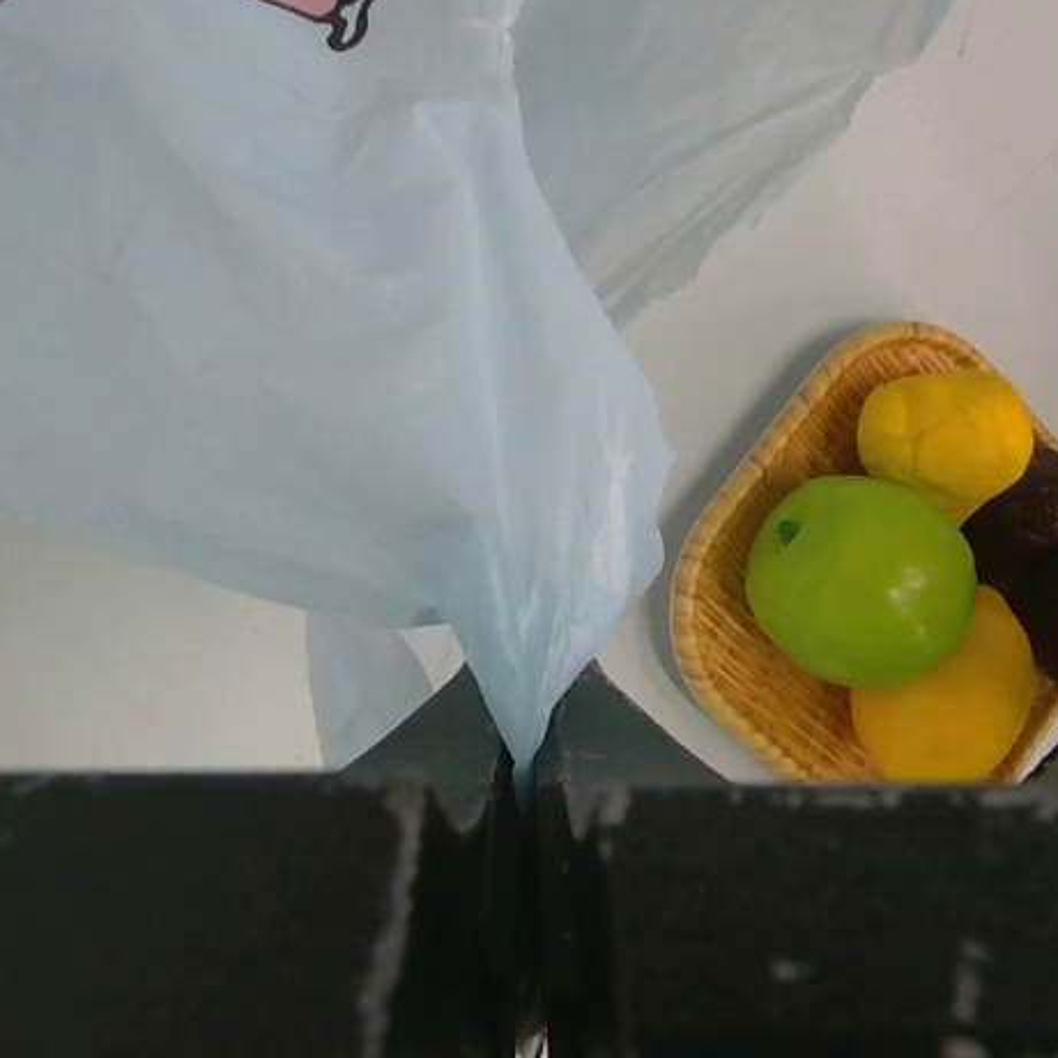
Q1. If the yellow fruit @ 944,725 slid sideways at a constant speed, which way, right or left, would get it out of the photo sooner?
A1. right

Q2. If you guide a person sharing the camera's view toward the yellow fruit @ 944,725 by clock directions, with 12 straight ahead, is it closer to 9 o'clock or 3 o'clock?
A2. 3 o'clock

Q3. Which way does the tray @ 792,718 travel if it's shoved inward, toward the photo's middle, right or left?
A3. left

